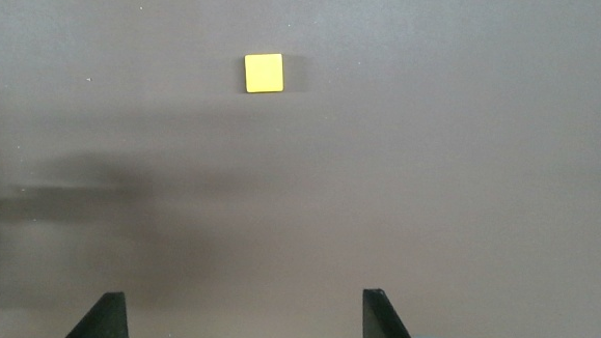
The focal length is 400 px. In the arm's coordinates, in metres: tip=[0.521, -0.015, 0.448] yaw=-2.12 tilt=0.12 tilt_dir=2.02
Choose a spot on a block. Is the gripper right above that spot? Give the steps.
Block: at (264, 73)
Where the gripper would land: (281, 124)
Offset right in the image: about -0.021 m
Offset up in the image: about 0.079 m
Image right, in the arm's axes = (cos(yaw), sin(yaw)) = (cos(-2.12), sin(-2.12)) = (-0.522, -0.853)
Image up, in the arm's axes = (-sin(yaw), cos(yaw)) = (0.853, -0.522)
Move = offset right * image right + offset up * image up = -0.021 * (-0.522, -0.853) + 0.079 * (0.853, -0.522) = (0.078, -0.023) m
Goal = tip + move = (0.521, -0.015) + (0.078, -0.023) = (0.599, -0.038) m
Length of the move = sqrt(0.078^2 + (-0.023)^2) = 0.081 m
Lined up (within 0.02 m)? 0.081 >= 0.02, so no
